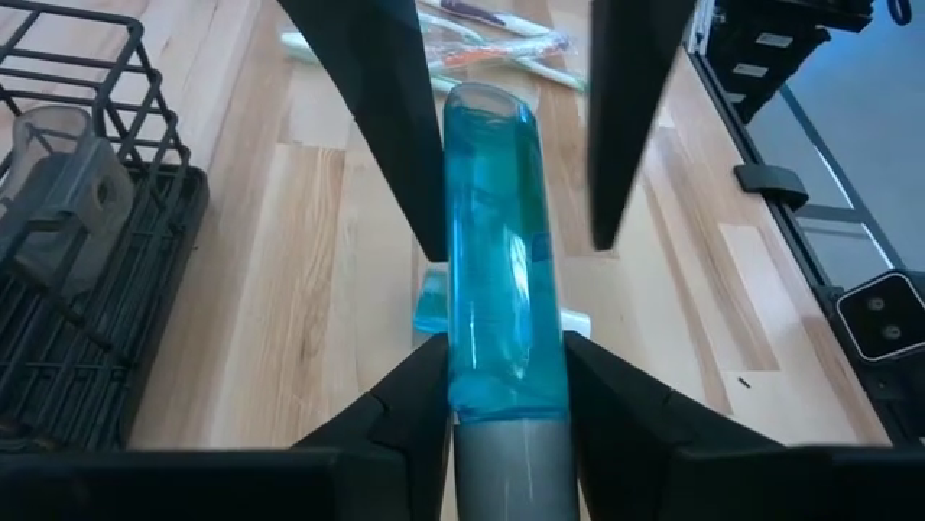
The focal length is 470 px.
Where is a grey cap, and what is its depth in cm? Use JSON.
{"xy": [515, 465], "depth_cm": 7.6}
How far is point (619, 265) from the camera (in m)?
0.30
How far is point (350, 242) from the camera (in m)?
0.27
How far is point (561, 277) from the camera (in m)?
0.28
